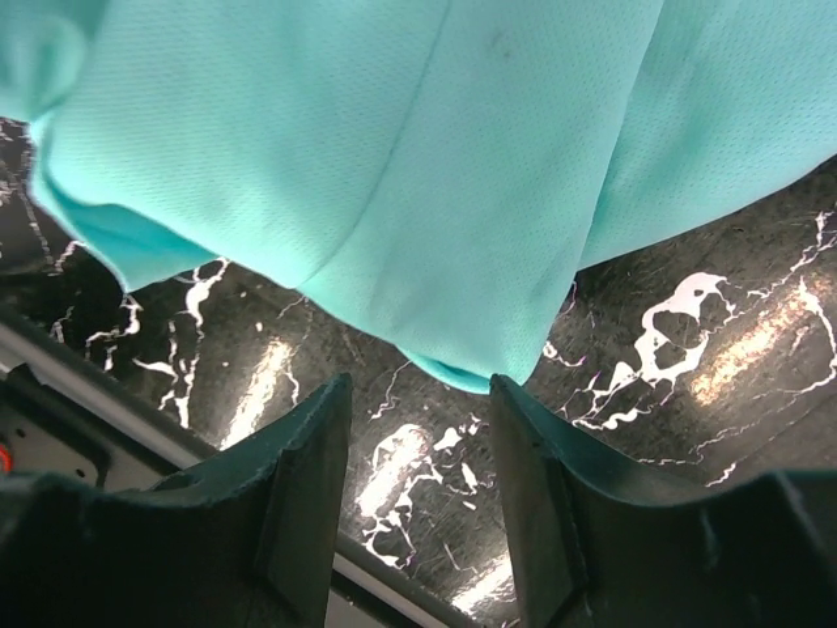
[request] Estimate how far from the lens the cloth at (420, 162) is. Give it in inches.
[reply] 5.1 in
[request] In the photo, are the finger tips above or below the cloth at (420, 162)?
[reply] below
